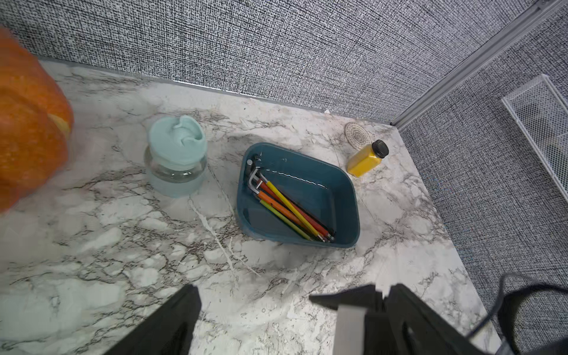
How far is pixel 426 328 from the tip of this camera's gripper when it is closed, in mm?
54

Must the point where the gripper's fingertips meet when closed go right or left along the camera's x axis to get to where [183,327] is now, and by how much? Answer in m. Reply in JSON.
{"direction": "left", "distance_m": 0.046}

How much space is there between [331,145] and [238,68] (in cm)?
29.1

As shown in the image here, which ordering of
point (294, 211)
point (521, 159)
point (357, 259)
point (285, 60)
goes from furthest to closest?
point (521, 159)
point (285, 60)
point (357, 259)
point (294, 211)

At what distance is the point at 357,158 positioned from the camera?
0.51 m

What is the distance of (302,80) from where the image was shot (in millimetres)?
527

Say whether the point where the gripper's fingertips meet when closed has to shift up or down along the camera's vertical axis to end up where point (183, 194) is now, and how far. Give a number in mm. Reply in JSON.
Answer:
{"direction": "up", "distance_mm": 31}

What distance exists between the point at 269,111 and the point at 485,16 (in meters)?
0.61

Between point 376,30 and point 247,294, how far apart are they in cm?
58.8

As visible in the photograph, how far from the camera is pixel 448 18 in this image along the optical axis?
19.42 inches

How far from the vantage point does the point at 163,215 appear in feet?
0.97

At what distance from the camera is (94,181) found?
0.28 metres

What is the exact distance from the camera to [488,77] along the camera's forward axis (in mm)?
598

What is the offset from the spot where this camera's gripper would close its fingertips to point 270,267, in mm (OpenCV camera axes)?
(-33, 88, 244)

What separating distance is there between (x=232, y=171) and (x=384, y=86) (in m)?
0.55

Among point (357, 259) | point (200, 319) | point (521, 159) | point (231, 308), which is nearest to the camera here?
point (200, 319)

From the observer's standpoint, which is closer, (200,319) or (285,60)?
(200,319)

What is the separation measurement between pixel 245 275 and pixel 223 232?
0.240 feet

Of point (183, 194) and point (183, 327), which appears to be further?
point (183, 194)

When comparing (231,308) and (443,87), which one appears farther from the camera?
(443,87)

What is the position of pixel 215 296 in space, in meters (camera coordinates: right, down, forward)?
(-0.107, 0.156, 0.286)

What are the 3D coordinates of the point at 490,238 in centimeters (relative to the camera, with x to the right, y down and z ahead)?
(60.2, 16.2, 59.7)

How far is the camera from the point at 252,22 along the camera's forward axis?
0.38m

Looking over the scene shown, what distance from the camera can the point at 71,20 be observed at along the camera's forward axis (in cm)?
30.8

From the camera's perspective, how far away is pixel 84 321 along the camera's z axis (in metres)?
0.22

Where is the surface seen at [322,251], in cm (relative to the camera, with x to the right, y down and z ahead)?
(6.5, 13.3, 39.9)

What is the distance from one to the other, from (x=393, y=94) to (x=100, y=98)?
2.508 ft
